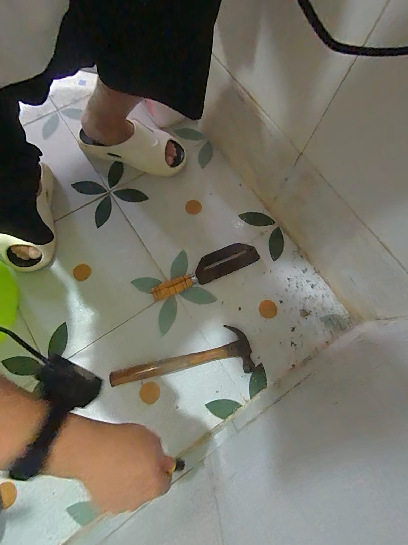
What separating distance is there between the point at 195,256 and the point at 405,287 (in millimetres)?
387

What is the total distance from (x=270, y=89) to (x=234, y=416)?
1.927 feet

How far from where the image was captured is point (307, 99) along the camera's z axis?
36.4cm

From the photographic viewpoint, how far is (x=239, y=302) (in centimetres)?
54.2

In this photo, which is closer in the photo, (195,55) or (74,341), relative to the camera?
(195,55)

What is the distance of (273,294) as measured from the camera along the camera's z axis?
1.808 ft

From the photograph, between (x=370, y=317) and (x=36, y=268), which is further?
(x=36, y=268)

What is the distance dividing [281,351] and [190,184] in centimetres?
45.0

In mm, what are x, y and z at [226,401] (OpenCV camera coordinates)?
(45, 258, 487)

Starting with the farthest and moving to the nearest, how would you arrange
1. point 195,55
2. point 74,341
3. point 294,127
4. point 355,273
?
point 74,341 → point 355,273 → point 294,127 → point 195,55

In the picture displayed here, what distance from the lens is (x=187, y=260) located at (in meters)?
0.56

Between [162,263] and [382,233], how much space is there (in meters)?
0.42

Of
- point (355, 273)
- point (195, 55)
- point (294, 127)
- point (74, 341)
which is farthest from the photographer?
point (74, 341)

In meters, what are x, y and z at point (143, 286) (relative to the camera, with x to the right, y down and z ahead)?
(-0.136, 0.031, 0.546)

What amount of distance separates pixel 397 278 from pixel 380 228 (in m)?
0.09

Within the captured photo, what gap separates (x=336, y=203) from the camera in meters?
0.42

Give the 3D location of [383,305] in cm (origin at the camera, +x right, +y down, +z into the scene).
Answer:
(32.6, 6.0, 44.4)

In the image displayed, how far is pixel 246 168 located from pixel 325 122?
0.724 feet

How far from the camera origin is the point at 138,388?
0.49m

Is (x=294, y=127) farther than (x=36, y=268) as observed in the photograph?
No

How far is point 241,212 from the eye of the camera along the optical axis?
1.990 ft

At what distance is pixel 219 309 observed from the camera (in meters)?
0.54

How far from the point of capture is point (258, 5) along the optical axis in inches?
13.24
